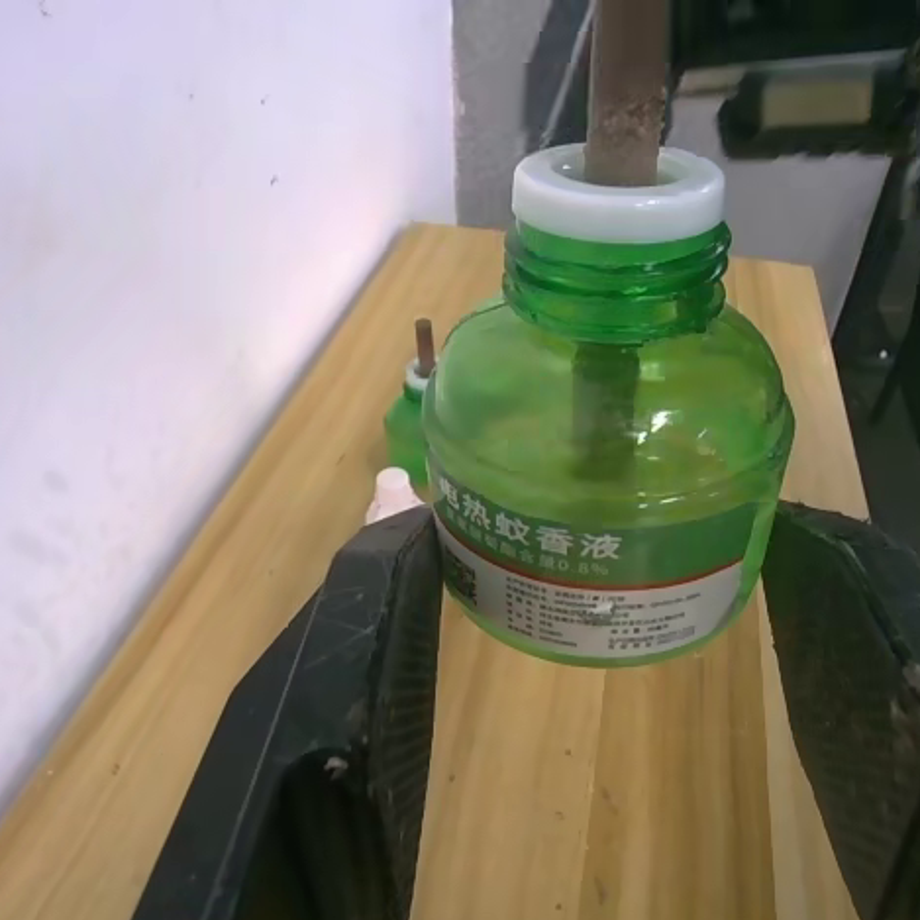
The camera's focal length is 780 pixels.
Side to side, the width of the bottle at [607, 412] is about 41 mm.
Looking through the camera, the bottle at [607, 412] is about 78 mm away.
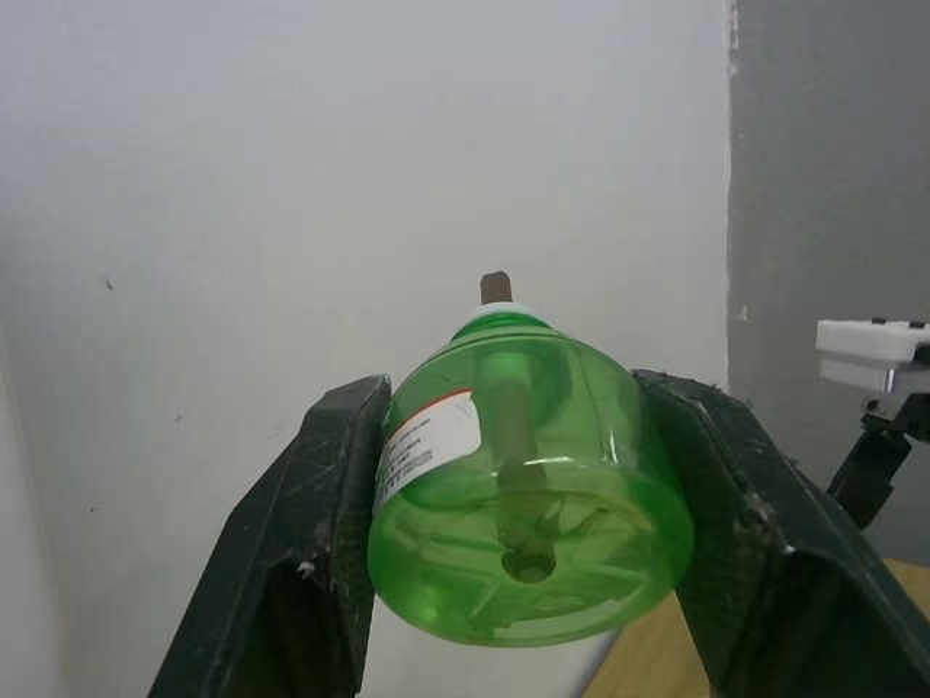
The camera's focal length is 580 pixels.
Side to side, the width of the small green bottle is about 46 mm.
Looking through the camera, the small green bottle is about 70 mm away.
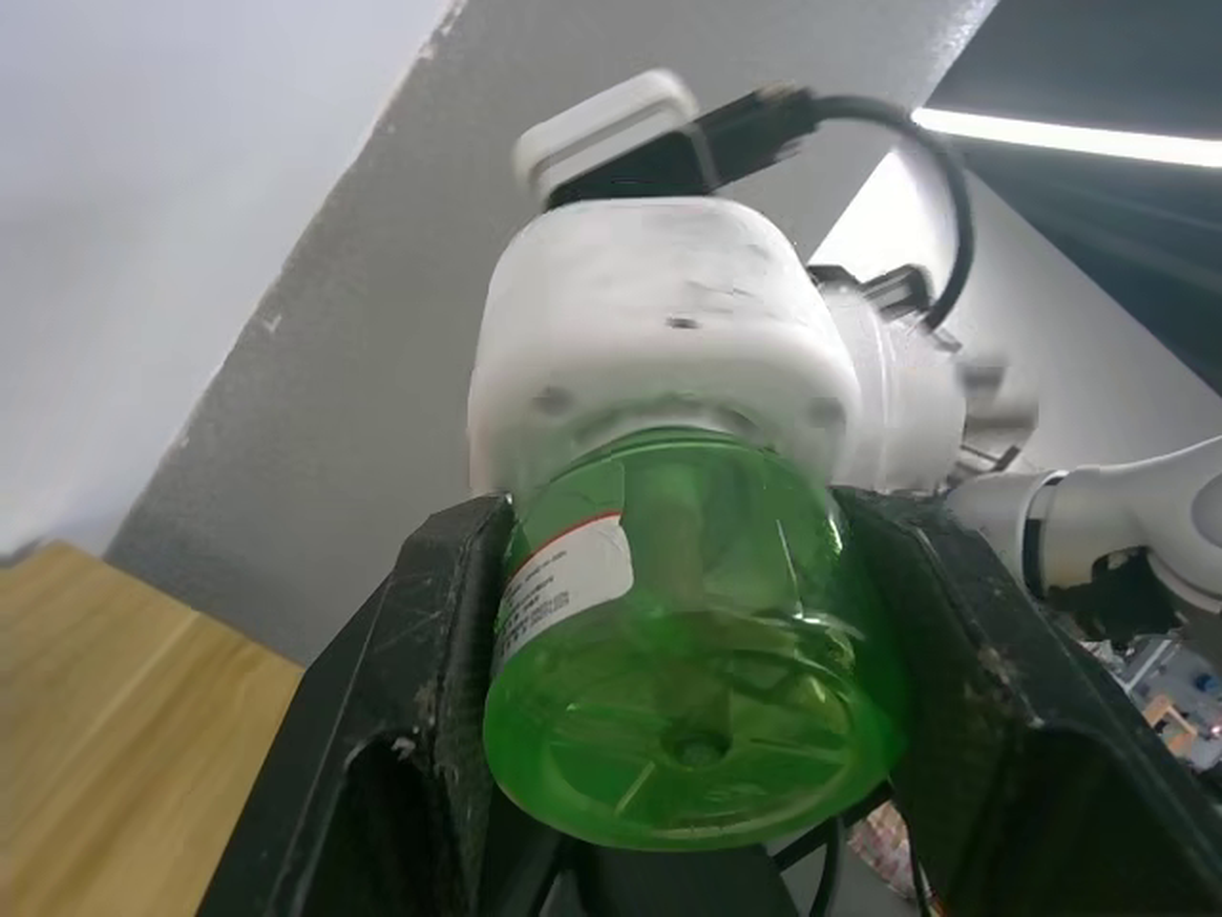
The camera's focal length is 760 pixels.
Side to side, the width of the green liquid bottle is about 38 mm.
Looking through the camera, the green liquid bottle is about 71 mm away.
